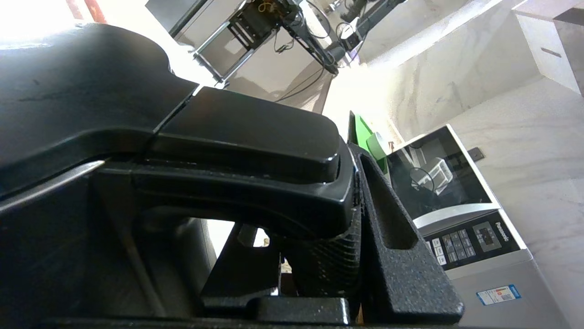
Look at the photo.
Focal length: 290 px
Q1. Find the distance between the spot at pixel (x=433, y=187) and the camera. [meters] Number only.
A1. 0.722

Q2. Give the depth of the spot at pixel (x=500, y=249) relative to the camera. [meters] Number only.
A2. 0.513

Q3. depth from camera for the spot at pixel (x=289, y=165)
[meters] Number only.
A3. 0.065

